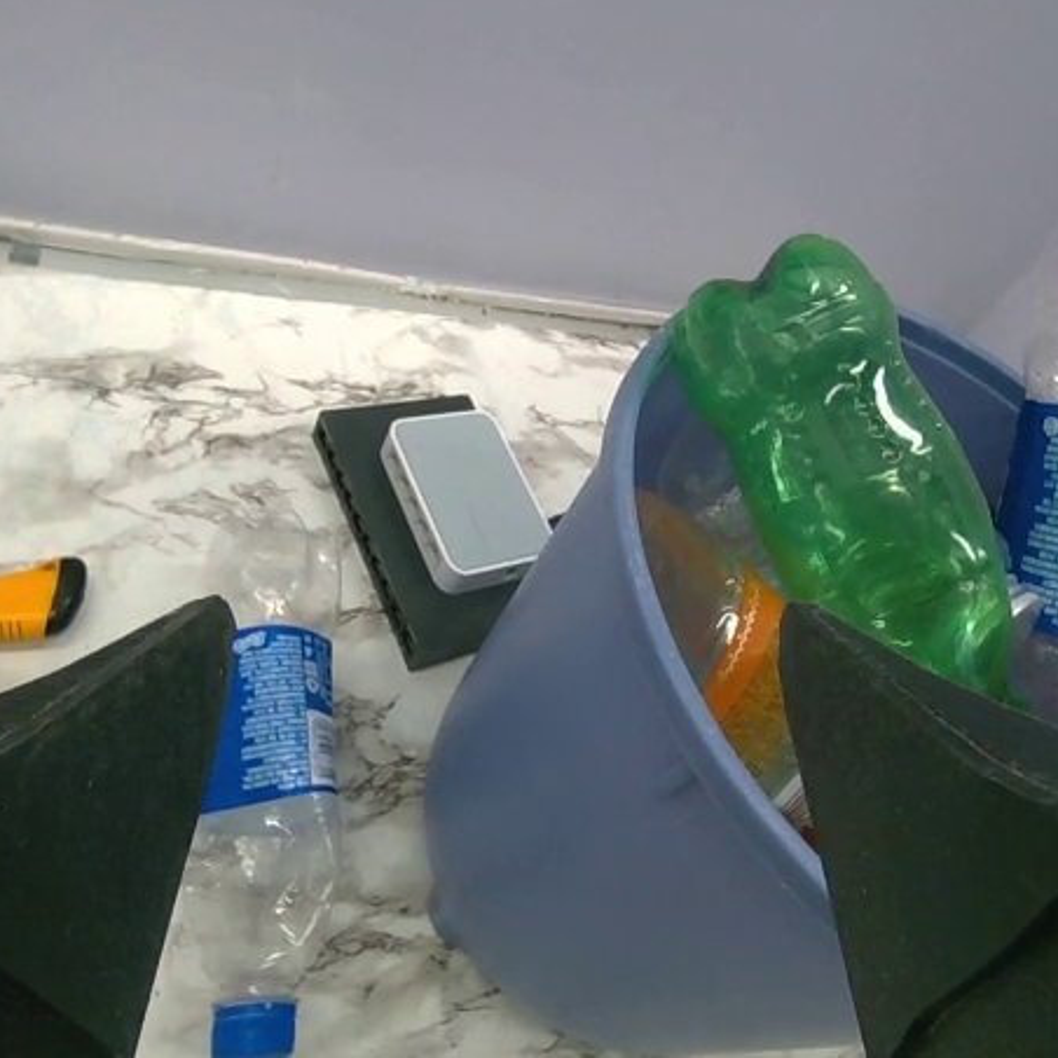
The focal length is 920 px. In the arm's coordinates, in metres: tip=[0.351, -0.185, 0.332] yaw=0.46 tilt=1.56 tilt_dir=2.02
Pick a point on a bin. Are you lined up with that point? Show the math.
Bin: at (623, 881)
Spot straight below the gripper: (236, 986)
Gap right in the image ≈ 0.084 m
Gap up in the image ≈ 0.002 m
Image right, in the arm's axes = (cos(yaw), sin(yaw)) = (cos(0.46), sin(0.46)) = (0.896, 0.444)
Image up, in the arm's axes = (-sin(yaw), cos(yaw)) = (-0.444, 0.896)
Move = gap right · image right + gap up · image up = 0.084 · (0.896, 0.444) + 0.002 · (-0.444, 0.896) = (0.074, 0.039) m
Goal = tip + move = (0.351, -0.185) + (0.074, 0.039) = (0.425, -0.146) m
Distance to move = √(0.074² + 0.039²) = 0.084 m
Lined up (within 0.02 m)? 0.084 ≥ 0.02, so no
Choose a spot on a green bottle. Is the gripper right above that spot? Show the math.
Green bottle: at (862, 497)
Spot straight below the gripper: (236, 986)
Gap right in the image ≈ 0.105 m
Gap up in the image ≈ 0.073 m
Image right, in the arm's axes = (cos(yaw), sin(yaw)) = (cos(0.46), sin(0.46)) = (0.896, 0.444)
Image up, in the arm's axes = (-sin(yaw), cos(yaw)) = (-0.444, 0.896)
Move = gap right · image right + gap up · image up = 0.105 · (0.896, 0.444) + 0.073 · (-0.444, 0.896) = (0.062, 0.112) m
Goal = tip + move = (0.351, -0.185) + (0.062, 0.112) = (0.413, -0.073) m
Distance to move = √(0.062² + 0.112²) = 0.128 m
Lined up (within 0.02 m)? 0.128 ≥ 0.02, so no
